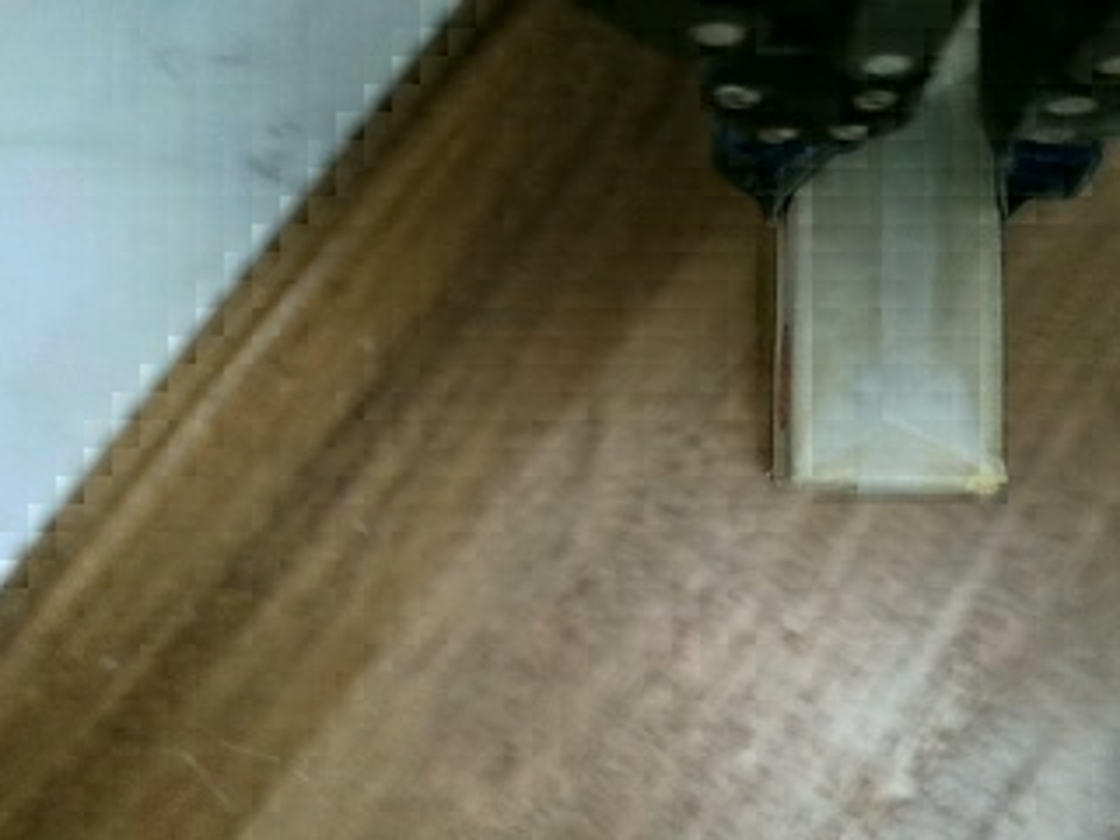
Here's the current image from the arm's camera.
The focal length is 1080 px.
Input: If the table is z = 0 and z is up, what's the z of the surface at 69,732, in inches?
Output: Its height is 0.0 in.
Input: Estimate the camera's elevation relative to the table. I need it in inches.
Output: The camera is at 7.9 in.
